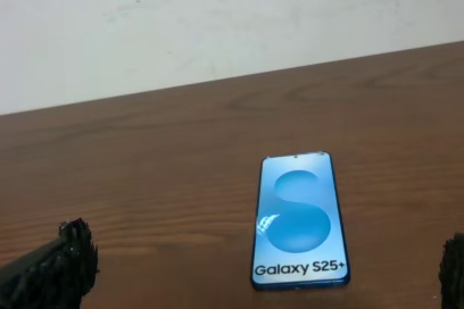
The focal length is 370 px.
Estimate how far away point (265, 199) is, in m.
0.35
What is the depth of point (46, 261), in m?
0.08
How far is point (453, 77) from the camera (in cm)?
51.5
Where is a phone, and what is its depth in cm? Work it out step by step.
Position in the image: (299, 244)
Edges: (257, 223), (340, 217)
Apparent size = sqrt((340 - 257)^2 + (223 - 217)^2) = 83 px
Actual size: about 7.2 cm
Distance from the camera = focal length * actual size / apparent size = 370 * 7.2 / 83 = 32.1 cm
